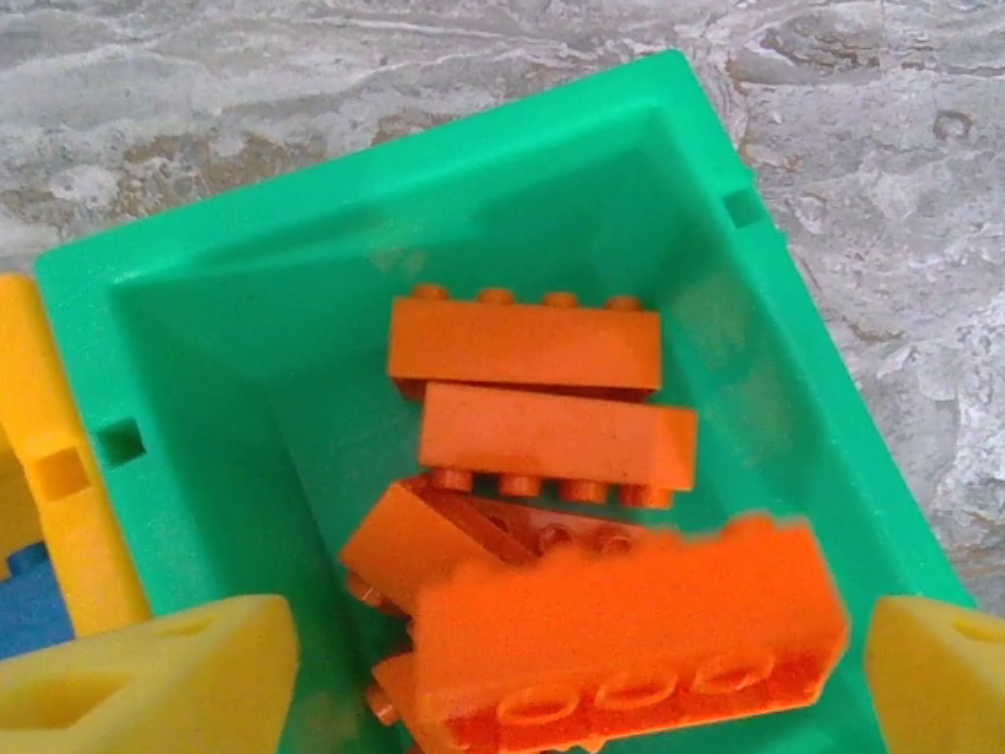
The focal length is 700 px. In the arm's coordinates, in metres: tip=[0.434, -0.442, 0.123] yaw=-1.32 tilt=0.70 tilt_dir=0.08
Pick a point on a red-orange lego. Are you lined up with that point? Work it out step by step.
Red-orange lego: pixel (583, 648)
Going straight down, the gripper lands at: (580, 636)
Gap right in the picture ≈ 0.001 m
Gap up in the picture ≈ -0.001 m
Picture right, in the arm's axes = (cos(yaw), sin(yaw)) = (cos(-1.32), sin(-1.32)) = (0.248, -0.969)
Picture up, in the arm's axes = (-sin(yaw), cos(yaw)) = (0.969, 0.248)
Move = gap right × picture right + gap up × picture up = 0.001 × (0.248, -0.969) + (-0.001) × (0.969, 0.248) = (-0.001, -0.001) m
Target = tip + move = (0.434, -0.442) + (-0.001, -0.001) = (0.433, -0.443) m
Length of the move = √((-0.001)² + (-0.001)²) = 0.001 m
Lined up (within 0.02 m)? 0.001 < 0.02, so yes
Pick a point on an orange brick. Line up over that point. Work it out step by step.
Orange brick: pixel (559, 346)
Going straight down, the gripper lands at: (580, 636)
Gap right in the picture ≈ 0.003 m
Gap up in the picture ≈ 0.058 m
Picture right, in the arm's axes = (cos(yaw), sin(yaw)) = (cos(-1.32), sin(-1.32)) = (0.248, -0.969)
Picture up, in the arm's axes = (-sin(yaw), cos(yaw)) = (0.969, 0.248)
Move = gap right × picture right + gap up × picture up = 0.003 × (0.248, -0.969) + 0.058 × (0.969, 0.248) = (0.057, 0.011) m
Target = tip + move = (0.434, -0.442) + (0.057, 0.011) = (0.491, -0.431) m
Length of the move = √(0.057² + 0.011²) = 0.058 m
Lined up before moving (within 0.02 m)? 0.058 ≥ 0.02, so no
